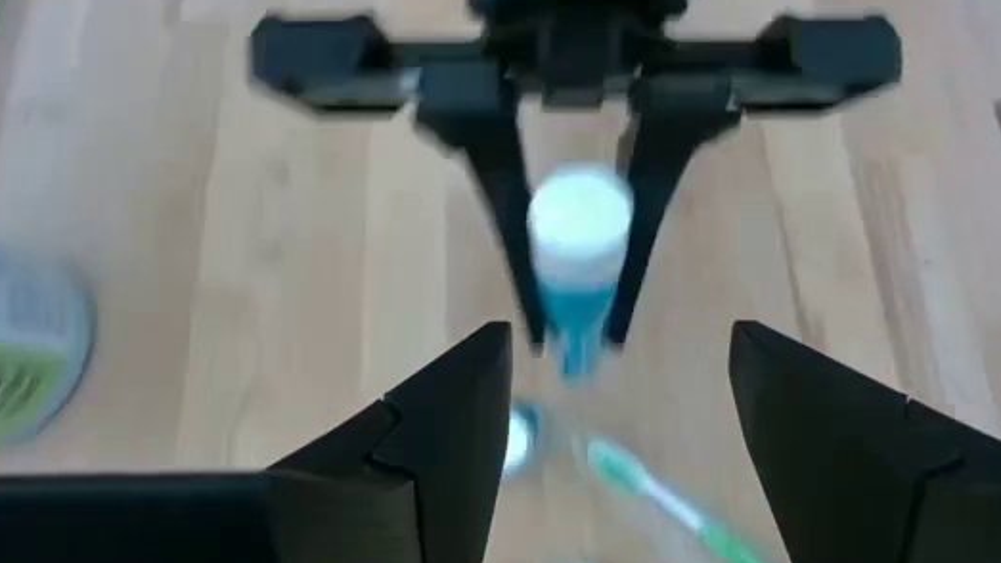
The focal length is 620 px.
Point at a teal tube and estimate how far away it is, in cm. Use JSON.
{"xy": [573, 267], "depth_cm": 13.4}
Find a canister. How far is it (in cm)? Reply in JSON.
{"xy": [2, 353], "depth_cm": 27.2}
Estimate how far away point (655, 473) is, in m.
0.305
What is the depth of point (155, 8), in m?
0.390
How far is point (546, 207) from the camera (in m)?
0.132
